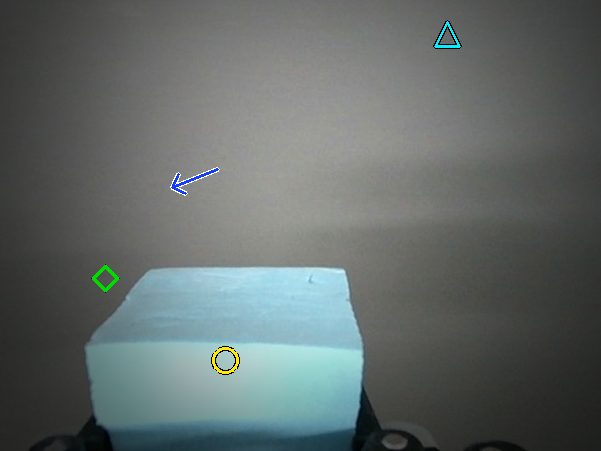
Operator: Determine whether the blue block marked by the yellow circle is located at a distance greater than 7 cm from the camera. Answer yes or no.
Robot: yes
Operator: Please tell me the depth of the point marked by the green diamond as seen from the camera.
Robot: 39.3 cm
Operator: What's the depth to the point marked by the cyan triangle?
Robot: 34.7 cm
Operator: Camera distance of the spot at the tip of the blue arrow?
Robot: 37.4 cm
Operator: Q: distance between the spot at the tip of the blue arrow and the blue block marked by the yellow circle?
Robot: 27.8 cm
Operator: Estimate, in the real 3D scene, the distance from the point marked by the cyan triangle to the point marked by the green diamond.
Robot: 29.4 cm
